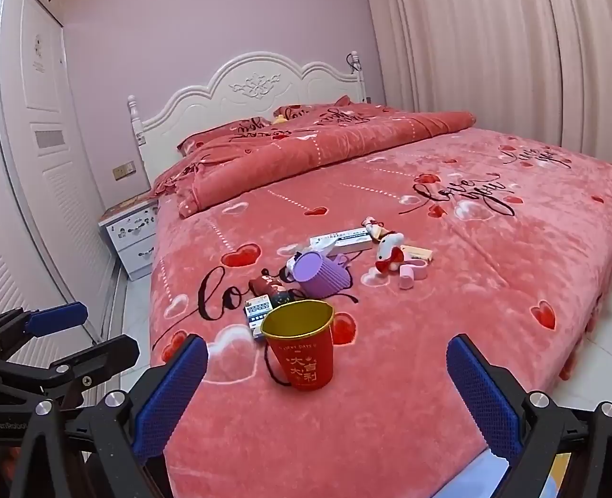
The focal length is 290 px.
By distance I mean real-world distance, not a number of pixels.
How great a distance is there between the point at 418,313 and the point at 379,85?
8.511 ft

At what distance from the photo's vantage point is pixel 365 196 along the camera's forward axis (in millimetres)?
766

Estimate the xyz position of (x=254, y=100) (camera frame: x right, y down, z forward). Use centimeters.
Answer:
(-39.7, -110.6, 197.6)

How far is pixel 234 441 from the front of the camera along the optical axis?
245 millimetres

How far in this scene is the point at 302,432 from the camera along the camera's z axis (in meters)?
0.25

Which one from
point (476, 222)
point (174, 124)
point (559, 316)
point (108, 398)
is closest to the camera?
point (108, 398)

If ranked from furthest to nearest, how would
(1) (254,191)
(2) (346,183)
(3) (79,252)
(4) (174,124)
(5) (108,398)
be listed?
(4) (174,124) → (3) (79,252) → (1) (254,191) → (2) (346,183) → (5) (108,398)

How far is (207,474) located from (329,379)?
0.17 meters

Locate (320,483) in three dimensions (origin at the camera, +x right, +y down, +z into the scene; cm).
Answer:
(1.0, 20.9, 20.0)

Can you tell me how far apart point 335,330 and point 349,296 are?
2.80 inches

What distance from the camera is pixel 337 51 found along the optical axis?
2.06 m

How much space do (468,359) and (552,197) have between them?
785mm

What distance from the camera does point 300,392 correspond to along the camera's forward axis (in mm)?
288

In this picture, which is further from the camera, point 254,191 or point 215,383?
point 254,191

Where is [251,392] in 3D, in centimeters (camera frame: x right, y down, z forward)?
(-6.4, 16.0, 29.9)

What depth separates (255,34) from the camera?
1.75 meters

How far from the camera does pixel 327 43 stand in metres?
2.00

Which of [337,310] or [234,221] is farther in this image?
[234,221]

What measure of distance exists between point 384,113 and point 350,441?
1.89 metres

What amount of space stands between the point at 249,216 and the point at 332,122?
100.1cm

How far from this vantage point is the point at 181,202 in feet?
3.46

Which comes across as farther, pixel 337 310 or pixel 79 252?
pixel 79 252

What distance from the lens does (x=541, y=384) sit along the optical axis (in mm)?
252
